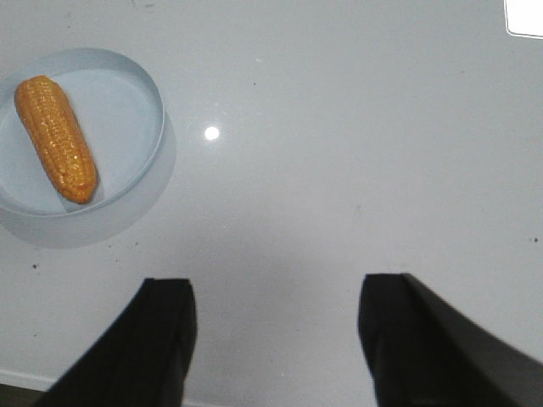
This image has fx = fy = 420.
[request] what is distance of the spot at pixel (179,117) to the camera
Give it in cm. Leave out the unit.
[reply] 41.9
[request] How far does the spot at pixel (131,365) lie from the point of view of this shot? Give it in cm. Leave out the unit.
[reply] 7.7
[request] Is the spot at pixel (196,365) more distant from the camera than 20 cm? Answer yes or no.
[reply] yes
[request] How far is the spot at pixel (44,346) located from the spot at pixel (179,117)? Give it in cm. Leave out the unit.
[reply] 23.2
